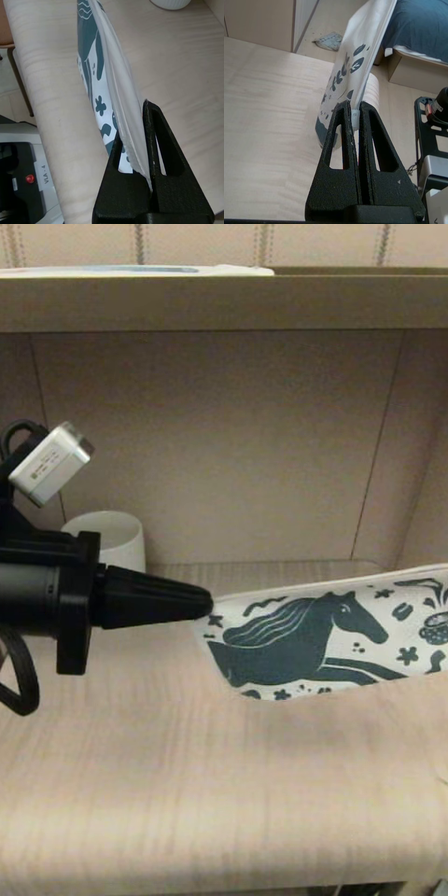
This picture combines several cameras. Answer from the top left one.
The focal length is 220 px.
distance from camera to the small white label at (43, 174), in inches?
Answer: That's 30.9 inches.
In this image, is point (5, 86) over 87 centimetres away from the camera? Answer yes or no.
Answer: Yes
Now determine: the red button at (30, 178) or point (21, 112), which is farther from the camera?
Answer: Probably point (21, 112).
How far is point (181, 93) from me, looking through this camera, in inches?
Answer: Point (181, 93) sits about 12.7 inches away.
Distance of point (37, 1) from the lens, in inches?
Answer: It's roughly 15.6 inches from the lens.
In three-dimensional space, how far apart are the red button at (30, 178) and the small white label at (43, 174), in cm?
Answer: About 4.7 centimetres, straight-line.
